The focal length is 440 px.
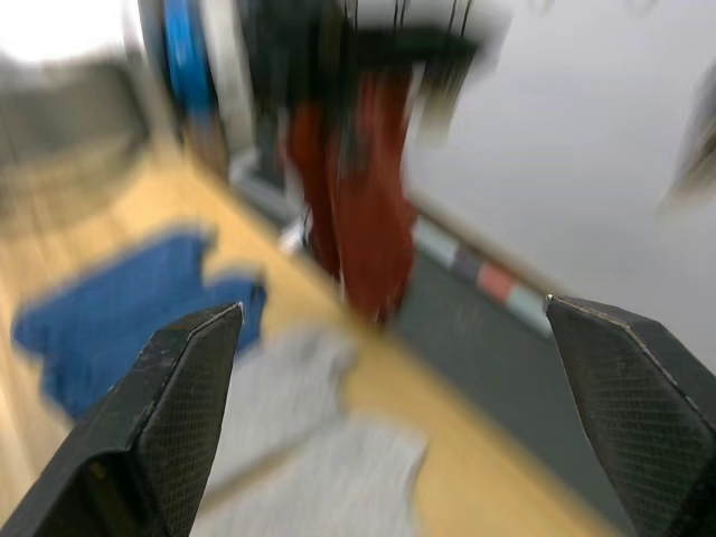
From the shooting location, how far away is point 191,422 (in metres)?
0.07

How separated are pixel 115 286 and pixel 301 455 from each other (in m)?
0.23

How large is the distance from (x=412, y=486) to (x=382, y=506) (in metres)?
0.02

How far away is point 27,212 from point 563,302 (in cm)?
55.3

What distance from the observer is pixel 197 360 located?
7.5 cm

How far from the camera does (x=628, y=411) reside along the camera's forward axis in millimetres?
73

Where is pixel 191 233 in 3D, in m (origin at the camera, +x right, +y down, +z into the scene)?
(-0.166, -0.032, 0.436)

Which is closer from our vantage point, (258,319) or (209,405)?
(209,405)

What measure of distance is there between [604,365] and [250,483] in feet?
0.83

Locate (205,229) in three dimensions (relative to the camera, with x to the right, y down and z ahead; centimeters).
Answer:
(-15.5, -3.6, 44.5)

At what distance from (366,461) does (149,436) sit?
24.7 cm

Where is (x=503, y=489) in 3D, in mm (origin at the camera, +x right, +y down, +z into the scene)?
(91, 139, 270)

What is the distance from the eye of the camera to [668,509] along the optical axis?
0.06 m

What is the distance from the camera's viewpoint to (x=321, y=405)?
1.001ft

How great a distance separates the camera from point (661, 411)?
0.07 m

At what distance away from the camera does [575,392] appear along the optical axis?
3.65 inches

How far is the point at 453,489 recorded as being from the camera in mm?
270

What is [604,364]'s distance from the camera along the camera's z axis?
0.08 meters

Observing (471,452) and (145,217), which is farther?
(145,217)

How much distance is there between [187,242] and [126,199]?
0.394 feet

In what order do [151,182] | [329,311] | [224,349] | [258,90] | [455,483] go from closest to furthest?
[224,349] → [258,90] → [455,483] → [329,311] → [151,182]

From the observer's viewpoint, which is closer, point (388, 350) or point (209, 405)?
point (209, 405)

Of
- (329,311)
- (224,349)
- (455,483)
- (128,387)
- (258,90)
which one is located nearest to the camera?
(128,387)
